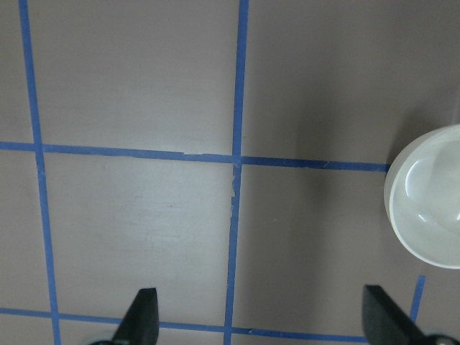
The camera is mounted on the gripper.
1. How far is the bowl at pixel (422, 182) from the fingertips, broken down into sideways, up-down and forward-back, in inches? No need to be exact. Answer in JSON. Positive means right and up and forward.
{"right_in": 8, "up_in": 1, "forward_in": 9}
